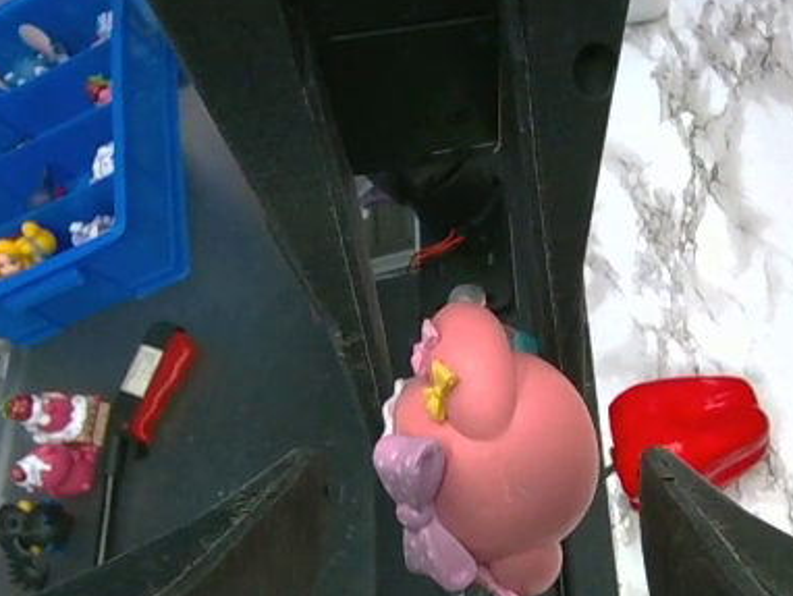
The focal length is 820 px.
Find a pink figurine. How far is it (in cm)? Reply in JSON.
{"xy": [55, 468], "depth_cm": 62.2}
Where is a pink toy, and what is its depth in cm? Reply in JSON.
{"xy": [488, 455], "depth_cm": 14.0}
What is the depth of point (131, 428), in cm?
64.2
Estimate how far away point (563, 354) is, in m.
0.165
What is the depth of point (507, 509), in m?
0.142
